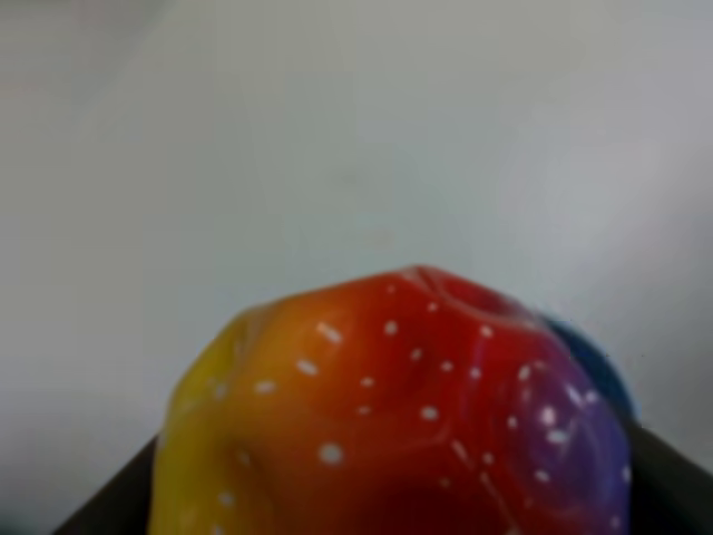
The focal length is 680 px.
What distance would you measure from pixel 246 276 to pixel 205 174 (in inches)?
1.91

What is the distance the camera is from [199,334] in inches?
11.29

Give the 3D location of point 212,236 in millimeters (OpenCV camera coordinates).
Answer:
(-62, -11, 292)

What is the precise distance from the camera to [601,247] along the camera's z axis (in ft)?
0.997

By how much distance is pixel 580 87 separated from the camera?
1.027ft

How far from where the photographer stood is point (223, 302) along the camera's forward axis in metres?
0.289

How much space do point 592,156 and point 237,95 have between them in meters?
0.162

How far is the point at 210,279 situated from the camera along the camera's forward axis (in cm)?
29.0

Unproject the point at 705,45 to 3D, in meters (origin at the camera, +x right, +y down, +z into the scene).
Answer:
(0.165, -0.102, 0.322)

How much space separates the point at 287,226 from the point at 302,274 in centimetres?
2.2

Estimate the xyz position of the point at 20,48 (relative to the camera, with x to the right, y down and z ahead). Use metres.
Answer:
(-0.146, -0.094, 0.299)

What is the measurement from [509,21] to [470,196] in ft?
0.279

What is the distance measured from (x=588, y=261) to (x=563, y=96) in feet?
0.250

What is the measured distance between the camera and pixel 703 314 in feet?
0.997

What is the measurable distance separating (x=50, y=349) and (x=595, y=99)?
262mm

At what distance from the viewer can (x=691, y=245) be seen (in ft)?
1.009

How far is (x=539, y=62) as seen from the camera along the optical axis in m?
0.313

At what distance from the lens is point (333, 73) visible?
305 millimetres
